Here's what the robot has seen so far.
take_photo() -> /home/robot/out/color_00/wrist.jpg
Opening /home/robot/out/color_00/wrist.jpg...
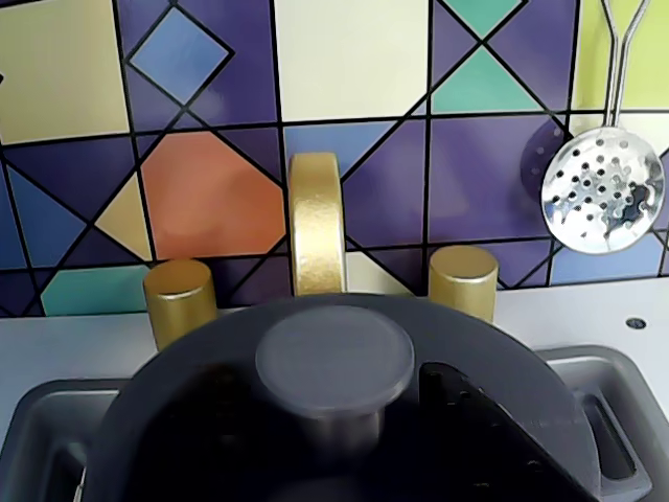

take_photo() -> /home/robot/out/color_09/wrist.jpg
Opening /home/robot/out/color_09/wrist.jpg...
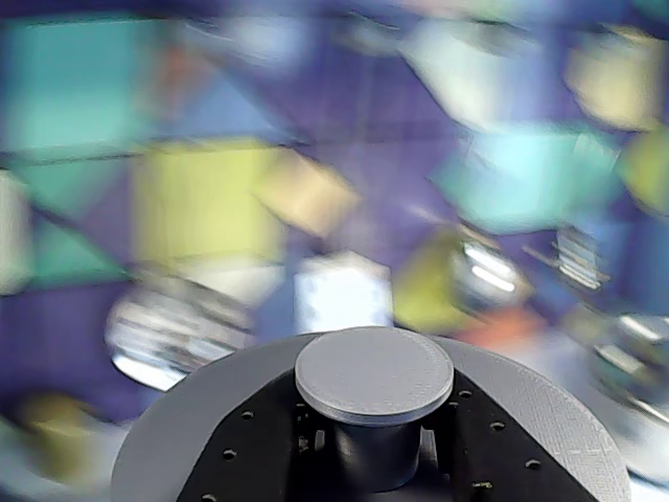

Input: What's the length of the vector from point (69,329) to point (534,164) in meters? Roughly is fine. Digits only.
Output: 0.26
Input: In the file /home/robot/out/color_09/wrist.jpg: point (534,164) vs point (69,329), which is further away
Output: point (534,164)
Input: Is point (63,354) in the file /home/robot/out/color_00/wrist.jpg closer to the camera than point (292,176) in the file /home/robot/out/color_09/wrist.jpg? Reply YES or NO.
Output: YES.
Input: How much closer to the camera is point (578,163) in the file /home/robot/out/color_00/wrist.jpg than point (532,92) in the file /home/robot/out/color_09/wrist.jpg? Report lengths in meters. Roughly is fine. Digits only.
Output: 0.08
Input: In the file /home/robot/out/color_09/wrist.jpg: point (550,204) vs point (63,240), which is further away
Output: point (550,204)
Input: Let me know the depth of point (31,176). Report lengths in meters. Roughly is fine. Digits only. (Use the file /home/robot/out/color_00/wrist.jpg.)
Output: 0.27
